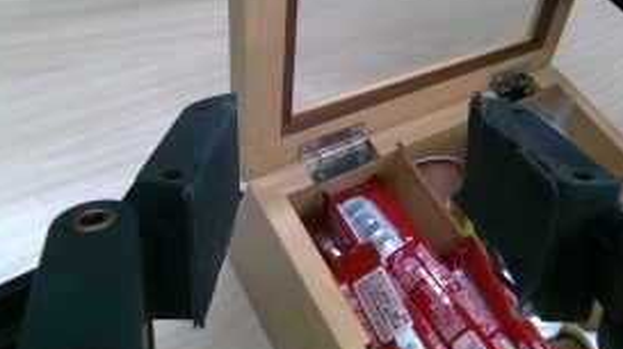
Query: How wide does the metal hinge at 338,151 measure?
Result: 1.8 cm
